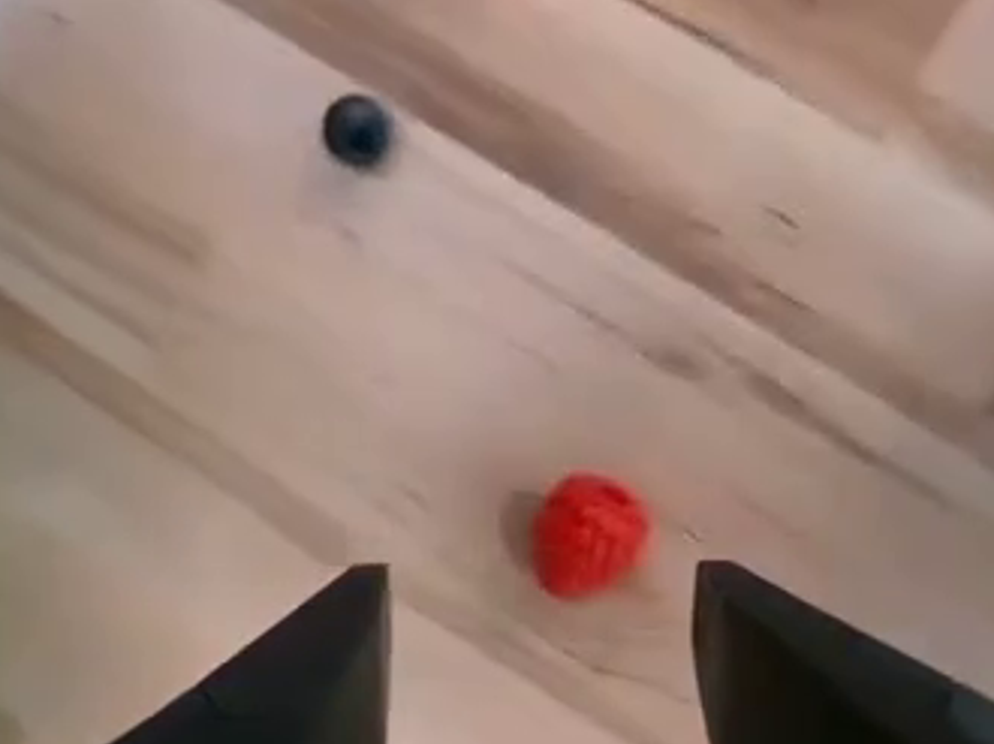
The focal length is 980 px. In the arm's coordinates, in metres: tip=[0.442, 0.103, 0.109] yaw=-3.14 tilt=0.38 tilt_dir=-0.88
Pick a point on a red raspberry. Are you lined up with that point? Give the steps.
Red raspberry: pixel (591, 531)
Going straight down, the gripper lands at: (628, 490)
Error right in the image ≈ -0.007 m
Error up in the image ≈ -0.008 m
Image right, in the arm's axes = (cos(yaw), sin(yaw)) = (cos(-3.14), sin(-3.14)) = (-1.000, -0.002)
Image up, in the arm's axes = (-sin(yaw), cos(yaw)) = (0.002, -1.000)
Move = error right × image right + error up × image up = -0.007 × (-1.000, -0.002) + (-0.008) × (0.002, -1.000) = (0.007, 0.008) m
Target = tip + move = (0.442, 0.103) + (0.007, 0.008) = (0.449, 0.111) m
Distance to move = √(0.007² + 0.008²) = 0.011 m
Lined up (within 0.02 m)? 0.011 < 0.02, so yes
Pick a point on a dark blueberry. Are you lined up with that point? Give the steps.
Dark blueberry: pixel (356, 125)
Going straight down, the gripper lands at: (628, 490)
Error right in the image ≈ -0.060 m
Error up in the image ≈ 0.079 m
Image right, in the arm's axes = (cos(yaw), sin(yaw)) = (cos(-3.14), sin(-3.14)) = (-1.000, -0.002)
Image up, in the arm's axes = (-sin(yaw), cos(yaw)) = (0.002, -1.000)
Move = error right × image right + error up × image up = -0.060 × (-1.000, -0.002) + 0.079 × (0.002, -1.000) = (0.060, -0.079) m
Target = tip + move = (0.442, 0.103) + (0.060, -0.079) = (0.502, 0.024) m
Distance to move = √(0.060² + (-0.079)²) = 0.099 m
Lined up (within 0.02 m)? 0.099 ≥ 0.02, so no
